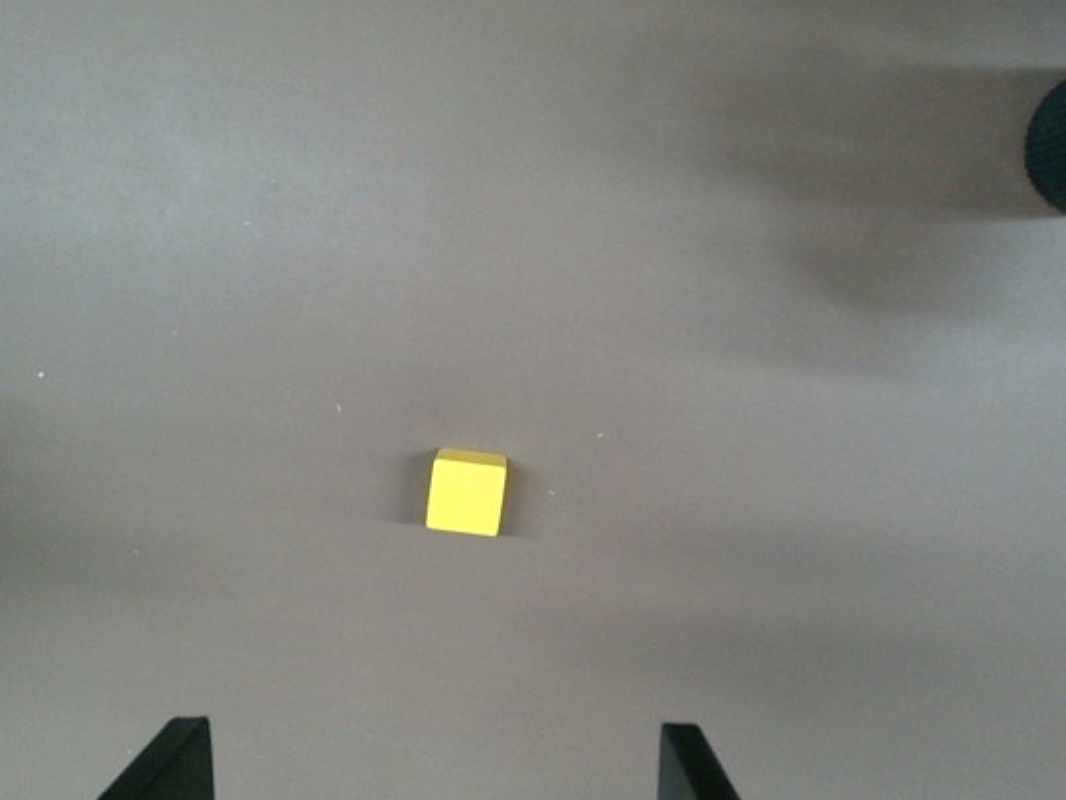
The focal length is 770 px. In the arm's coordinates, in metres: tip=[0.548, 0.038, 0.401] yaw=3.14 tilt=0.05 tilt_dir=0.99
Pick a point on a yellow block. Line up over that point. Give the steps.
Yellow block: at (469, 479)
Going straight down, the gripper lands at: (486, 472)
Offset right in the picture ≈ -0.011 m
Offset up in the picture ≈ -0.005 m
Picture right, in the arm's axes = (cos(yaw), sin(yaw)) = (cos(3.14), sin(3.14)) = (-1.000, 0.002)
Picture up, in the arm's axes = (-sin(yaw), cos(yaw)) = (-0.002, -1.000)
Move = offset right * picture right + offset up * picture up = -0.011 * (-1.000, 0.002) + (-0.005) * (-0.002, -1.000) = (0.011, 0.005) m
Goal = tip + move = (0.548, 0.038) + (0.011, 0.005) = (0.559, 0.043) m
Distance to move = sqrt(0.011^2 + 0.005^2) = 0.012 m
Lined up already (within 0.02 m)? 0.012 < 0.02, so yes
